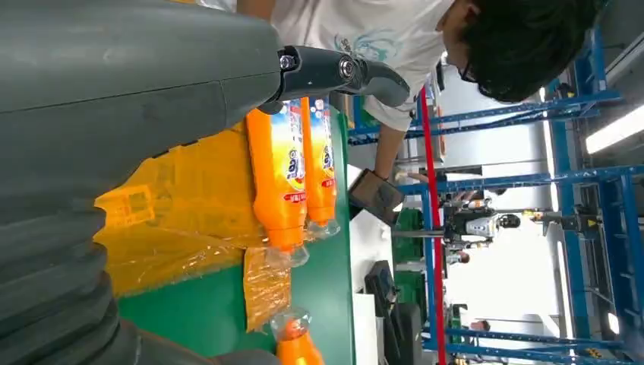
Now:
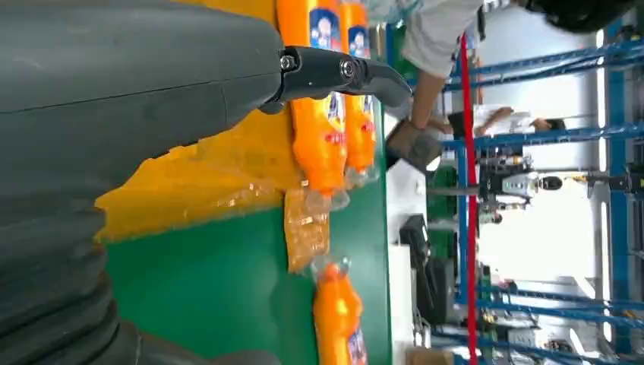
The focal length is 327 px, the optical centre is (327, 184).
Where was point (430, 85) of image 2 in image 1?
[392, 138]
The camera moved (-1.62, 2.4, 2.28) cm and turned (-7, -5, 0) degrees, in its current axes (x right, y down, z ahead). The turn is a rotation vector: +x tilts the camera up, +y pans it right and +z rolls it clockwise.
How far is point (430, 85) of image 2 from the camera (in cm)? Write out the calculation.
Match in image 1: (392, 138)
Lens distortion: small
Without the rotation = (392, 138) rotated by (7, 5, 0) degrees = (424, 95)
Parallax in y = 95 − 85 = 10 px
Pixels from centre = 95 − 184 = -89 px
Depth = (focal length × move down − pixels from centre × move ahead) / parallax = (327 × 2.4 − (-89) × 2.28) / 10 = (784.8 − (-202.92)) / 10 = 987.72 / 10 = 98.8 cm
